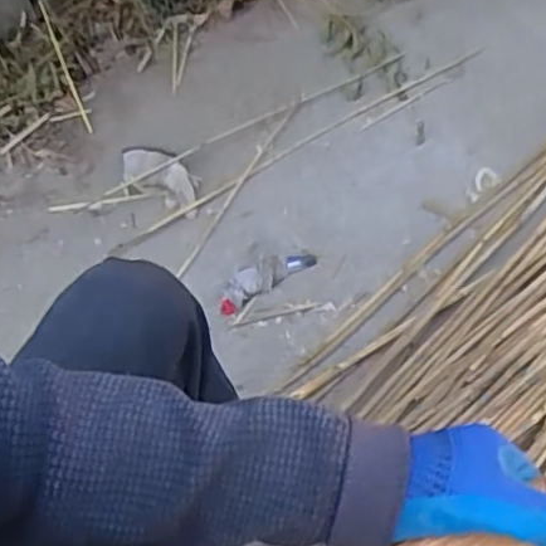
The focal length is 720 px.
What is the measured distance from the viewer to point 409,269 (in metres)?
1.087

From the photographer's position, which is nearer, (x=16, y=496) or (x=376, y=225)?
(x=16, y=496)

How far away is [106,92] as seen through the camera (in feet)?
4.367

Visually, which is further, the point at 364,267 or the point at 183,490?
the point at 364,267

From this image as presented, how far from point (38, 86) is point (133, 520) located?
3.575 feet

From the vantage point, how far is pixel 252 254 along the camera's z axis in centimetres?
111.9

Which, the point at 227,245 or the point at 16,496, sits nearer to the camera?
the point at 16,496

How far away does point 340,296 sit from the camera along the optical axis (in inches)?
42.22

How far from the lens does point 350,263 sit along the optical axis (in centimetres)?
111.7

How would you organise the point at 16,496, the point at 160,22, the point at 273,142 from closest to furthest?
the point at 16,496 < the point at 273,142 < the point at 160,22

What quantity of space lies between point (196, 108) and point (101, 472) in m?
0.966

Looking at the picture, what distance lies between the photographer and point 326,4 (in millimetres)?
1437

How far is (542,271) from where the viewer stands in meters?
0.972

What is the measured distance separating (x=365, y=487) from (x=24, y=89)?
3.708 feet

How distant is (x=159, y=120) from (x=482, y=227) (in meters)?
0.558

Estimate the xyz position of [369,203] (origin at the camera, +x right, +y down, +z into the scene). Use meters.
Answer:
(0.157, -0.113, 1.183)

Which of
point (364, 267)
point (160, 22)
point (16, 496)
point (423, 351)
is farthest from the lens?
point (160, 22)

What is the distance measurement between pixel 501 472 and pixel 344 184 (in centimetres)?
87.3

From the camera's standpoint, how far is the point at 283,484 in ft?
1.193

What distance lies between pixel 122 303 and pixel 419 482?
0.271 metres

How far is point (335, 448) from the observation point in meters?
0.358

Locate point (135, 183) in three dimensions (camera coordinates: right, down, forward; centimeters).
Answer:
(-21.5, -13.9, 117.0)

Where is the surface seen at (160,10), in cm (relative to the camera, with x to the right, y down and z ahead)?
(-20.8, -48.8, 141.8)
